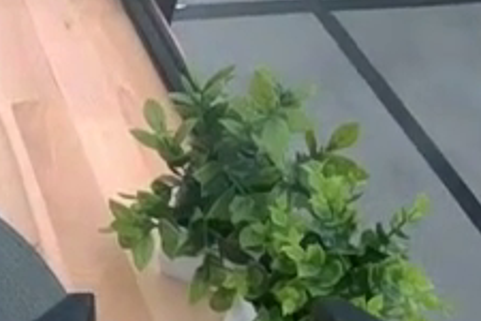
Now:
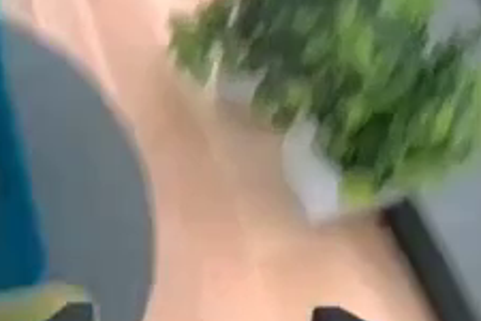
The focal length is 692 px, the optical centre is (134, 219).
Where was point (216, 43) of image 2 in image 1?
[156, 228]
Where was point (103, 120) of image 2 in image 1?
[48, 297]
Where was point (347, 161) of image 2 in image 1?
out of view
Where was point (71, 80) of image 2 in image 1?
[17, 256]
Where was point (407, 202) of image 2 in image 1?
out of view
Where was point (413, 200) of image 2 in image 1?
out of view
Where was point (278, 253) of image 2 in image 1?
out of view
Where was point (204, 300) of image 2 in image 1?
out of view
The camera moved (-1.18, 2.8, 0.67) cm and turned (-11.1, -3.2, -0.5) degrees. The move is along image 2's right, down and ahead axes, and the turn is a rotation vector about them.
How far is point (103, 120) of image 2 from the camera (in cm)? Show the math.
Same point in image 1: (48, 297)
Lens distortion: small
With the camera's turn undone = (48, 297) rotated by (11.1, 3.2, 0.5) degrees = (87, 162)
Parallax in y = 162 − 120 = 42 px
Pixels from centre = 162 − 219 = -57 px
Depth = (focal length × move down − pixels from centre × move ahead) / parallax = (692 × 2.8 − (-57) × 0.67) / 42 = (1937.6 − (-38.19)) / 42 = 1975.79 / 42 = 47.0 cm
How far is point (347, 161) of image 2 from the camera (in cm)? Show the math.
Same point in image 1: out of view, so can't triangulate
Depth ≈ 38.9 cm
